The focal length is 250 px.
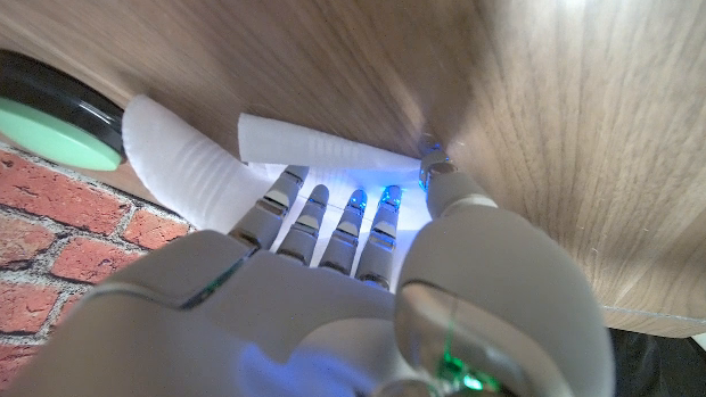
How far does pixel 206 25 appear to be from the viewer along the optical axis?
0.290 feet

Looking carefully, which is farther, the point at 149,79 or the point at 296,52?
the point at 149,79

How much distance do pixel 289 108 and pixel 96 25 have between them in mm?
76

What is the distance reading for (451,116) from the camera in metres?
0.096

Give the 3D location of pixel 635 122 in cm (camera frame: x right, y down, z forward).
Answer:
(9.0, -2.2, 8.1)

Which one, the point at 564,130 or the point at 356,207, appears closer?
the point at 564,130

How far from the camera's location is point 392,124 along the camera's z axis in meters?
0.107

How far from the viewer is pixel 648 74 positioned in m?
0.069

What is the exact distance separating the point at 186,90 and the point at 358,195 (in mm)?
96

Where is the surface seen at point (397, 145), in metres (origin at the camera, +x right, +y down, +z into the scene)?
(0.021, -0.022, 0.116)

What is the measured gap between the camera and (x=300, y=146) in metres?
0.120

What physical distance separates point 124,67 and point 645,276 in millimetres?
326

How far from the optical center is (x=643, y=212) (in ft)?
0.380

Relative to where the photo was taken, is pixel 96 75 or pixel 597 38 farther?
pixel 96 75

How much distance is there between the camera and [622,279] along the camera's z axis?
0.184m

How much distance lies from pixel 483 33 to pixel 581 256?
17.0cm

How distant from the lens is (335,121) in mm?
113

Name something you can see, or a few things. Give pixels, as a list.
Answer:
- handkerchief [190, 165]
